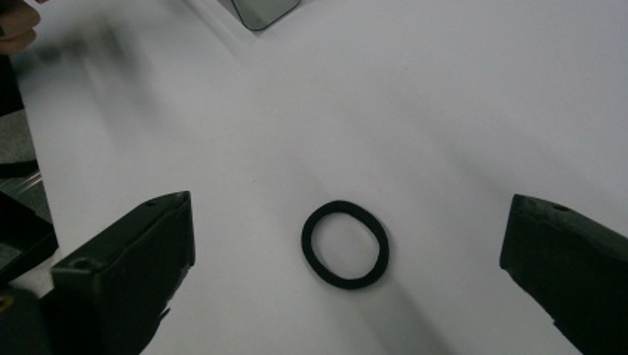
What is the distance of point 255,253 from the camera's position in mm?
183

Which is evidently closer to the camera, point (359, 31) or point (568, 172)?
point (568, 172)

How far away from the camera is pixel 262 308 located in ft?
0.56

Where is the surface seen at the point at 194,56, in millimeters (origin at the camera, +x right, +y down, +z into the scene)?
(-100, -102, 271)

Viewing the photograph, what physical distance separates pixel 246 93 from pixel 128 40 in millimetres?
159

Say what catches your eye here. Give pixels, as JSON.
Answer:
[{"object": "ring", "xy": [344, 244]}]

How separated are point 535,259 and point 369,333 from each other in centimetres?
9.7

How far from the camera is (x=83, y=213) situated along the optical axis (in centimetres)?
22.5

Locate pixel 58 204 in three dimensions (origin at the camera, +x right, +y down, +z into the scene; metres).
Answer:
(-0.187, 0.020, 0.234)

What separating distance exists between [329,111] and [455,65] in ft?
0.28

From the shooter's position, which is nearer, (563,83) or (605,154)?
(605,154)

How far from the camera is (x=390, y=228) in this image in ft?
0.56

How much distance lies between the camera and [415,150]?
18.7cm

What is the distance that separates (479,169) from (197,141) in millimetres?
182

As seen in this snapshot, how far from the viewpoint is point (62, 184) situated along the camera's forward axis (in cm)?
24.2

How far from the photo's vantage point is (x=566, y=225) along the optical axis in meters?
0.07

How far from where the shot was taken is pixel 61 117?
0.28m

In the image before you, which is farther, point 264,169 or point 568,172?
point 264,169
